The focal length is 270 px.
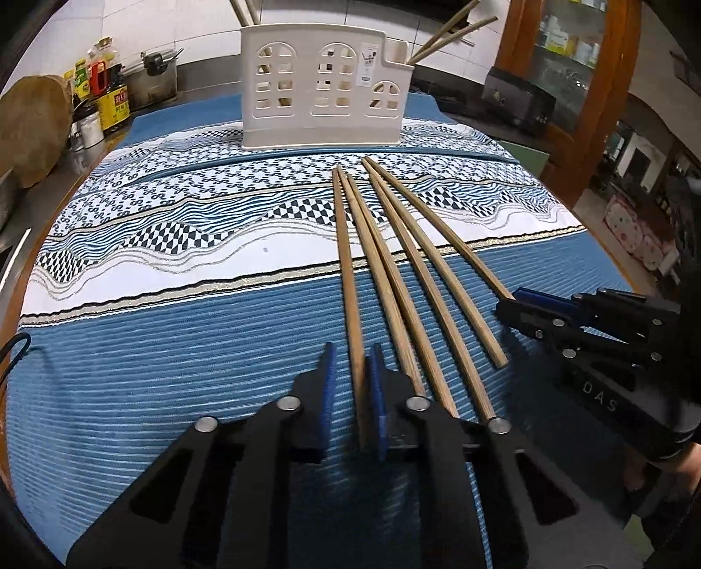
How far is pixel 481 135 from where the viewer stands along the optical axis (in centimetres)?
41.8

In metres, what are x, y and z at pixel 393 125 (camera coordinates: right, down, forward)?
(0.047, -0.190, 0.285)

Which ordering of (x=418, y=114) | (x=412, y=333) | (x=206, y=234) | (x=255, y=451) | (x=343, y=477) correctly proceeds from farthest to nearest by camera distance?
1. (x=418, y=114)
2. (x=206, y=234)
3. (x=412, y=333)
4. (x=343, y=477)
5. (x=255, y=451)

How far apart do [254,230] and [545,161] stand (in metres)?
1.275

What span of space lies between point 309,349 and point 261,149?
233mm

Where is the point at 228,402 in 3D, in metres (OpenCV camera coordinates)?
(-0.058, 0.055, 0.108)

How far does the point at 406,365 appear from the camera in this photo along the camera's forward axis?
0.418 ft

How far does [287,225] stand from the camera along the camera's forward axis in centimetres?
18.9

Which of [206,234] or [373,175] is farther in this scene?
[373,175]

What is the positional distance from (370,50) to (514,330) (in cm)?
28.8

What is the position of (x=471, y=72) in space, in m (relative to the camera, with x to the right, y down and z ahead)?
(0.604, -1.088, 0.975)

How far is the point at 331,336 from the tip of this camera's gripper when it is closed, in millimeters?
16

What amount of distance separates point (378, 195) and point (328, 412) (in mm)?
189

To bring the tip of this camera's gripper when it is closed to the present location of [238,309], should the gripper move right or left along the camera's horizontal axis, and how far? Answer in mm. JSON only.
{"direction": "left", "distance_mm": 63}

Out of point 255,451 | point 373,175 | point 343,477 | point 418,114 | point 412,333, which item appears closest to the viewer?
point 255,451

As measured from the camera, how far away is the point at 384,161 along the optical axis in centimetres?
27.7

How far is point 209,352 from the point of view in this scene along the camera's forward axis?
0.121m

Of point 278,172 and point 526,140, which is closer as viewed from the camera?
point 278,172

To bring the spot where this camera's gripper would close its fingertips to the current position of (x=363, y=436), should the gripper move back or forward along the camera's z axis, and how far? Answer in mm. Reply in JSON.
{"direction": "back", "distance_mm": 23}

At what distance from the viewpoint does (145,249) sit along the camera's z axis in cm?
15.6

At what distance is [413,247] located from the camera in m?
0.186

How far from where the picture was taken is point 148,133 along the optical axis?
0.306 meters

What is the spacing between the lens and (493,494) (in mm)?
46

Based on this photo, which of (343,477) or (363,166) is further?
(363,166)

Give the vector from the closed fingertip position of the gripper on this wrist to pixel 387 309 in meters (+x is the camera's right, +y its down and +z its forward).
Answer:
(0.019, -0.020, 0.018)

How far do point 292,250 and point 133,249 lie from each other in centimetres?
12.9

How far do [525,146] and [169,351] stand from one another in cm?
117.2
